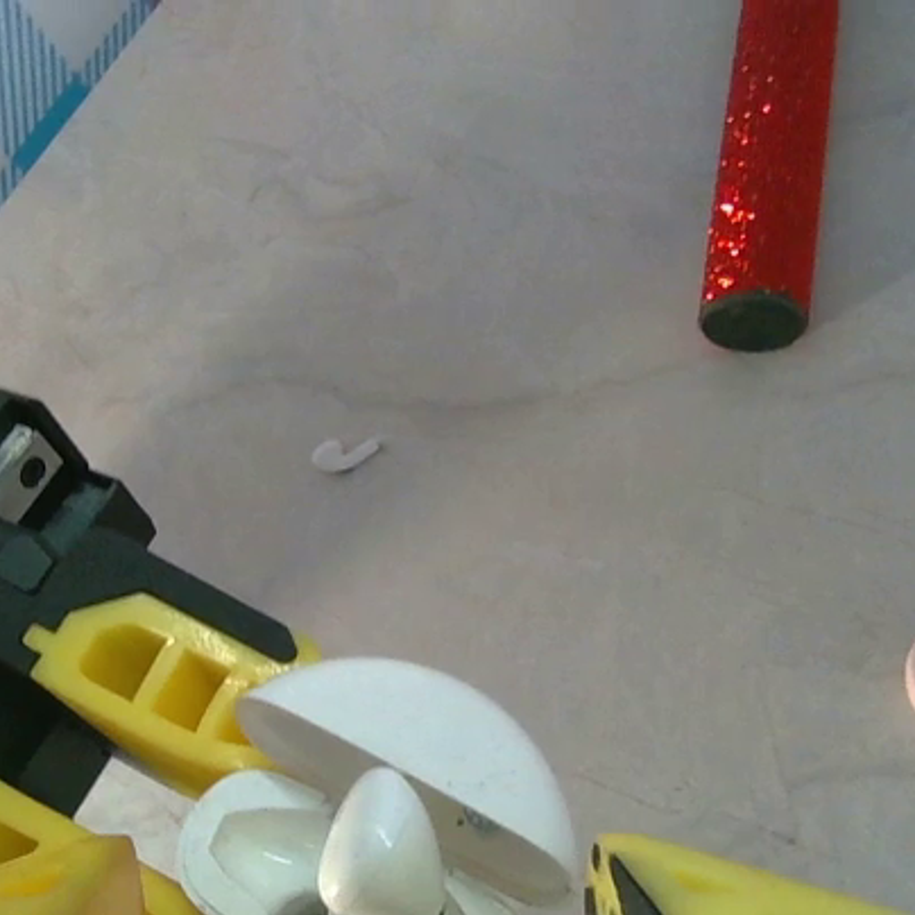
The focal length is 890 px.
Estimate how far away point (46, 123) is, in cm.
70.0
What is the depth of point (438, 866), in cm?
9.9
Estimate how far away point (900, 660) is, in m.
0.289
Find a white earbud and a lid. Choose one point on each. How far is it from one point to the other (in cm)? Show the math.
White earbud: pixel (381, 870), depth ≈ 9.4 cm
Lid: pixel (336, 719), depth ≈ 10.6 cm
Offset across the image ≈ 1.5 cm
Depth offset = 10.6 − 9.4 = 1.2 cm
Distance = √(offset across the image² + depth offset²) = √(1.5² + 1.2²) = 1.9 cm
